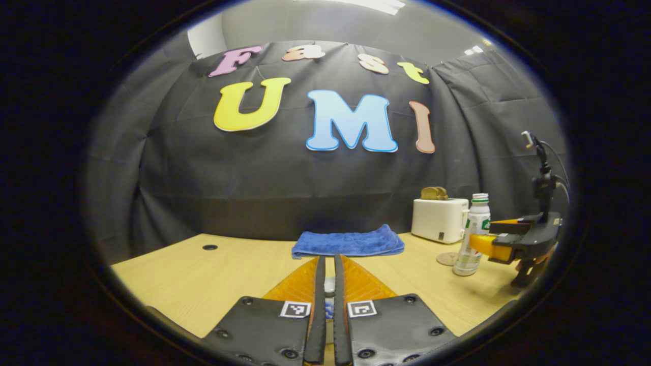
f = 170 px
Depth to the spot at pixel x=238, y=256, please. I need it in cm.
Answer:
39.8 cm.
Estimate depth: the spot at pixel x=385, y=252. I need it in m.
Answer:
0.440 m.
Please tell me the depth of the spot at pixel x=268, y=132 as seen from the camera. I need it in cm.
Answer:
57.4 cm.
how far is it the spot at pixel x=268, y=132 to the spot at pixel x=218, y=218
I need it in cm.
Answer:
44.8 cm.
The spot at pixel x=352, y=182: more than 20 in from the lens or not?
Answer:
Yes.
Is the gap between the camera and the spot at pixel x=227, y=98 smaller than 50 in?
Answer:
Yes.
